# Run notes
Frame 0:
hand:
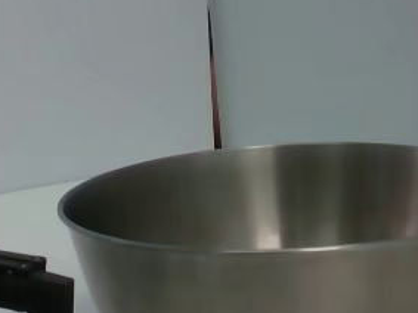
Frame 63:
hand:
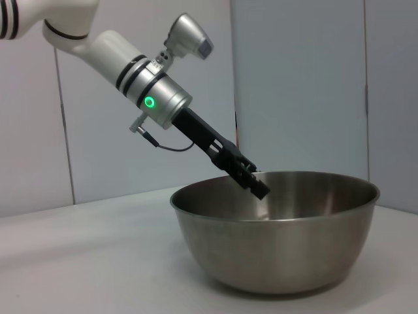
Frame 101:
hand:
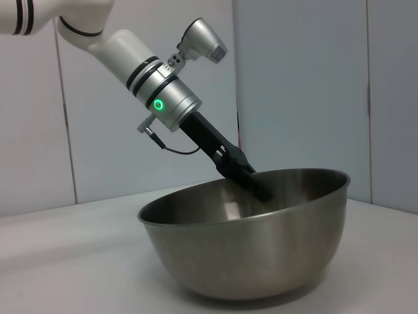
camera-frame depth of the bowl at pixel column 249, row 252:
31.9 cm
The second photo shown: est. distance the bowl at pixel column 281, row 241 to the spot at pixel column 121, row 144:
58.9 cm
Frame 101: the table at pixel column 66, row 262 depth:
50.9 cm
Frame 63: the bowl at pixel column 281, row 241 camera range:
33.6 cm
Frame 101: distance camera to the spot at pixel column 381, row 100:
62.7 cm
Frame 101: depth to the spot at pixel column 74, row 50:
78.8 cm
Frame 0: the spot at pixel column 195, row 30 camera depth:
97.5 cm
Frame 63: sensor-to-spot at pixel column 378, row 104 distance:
62.9 cm
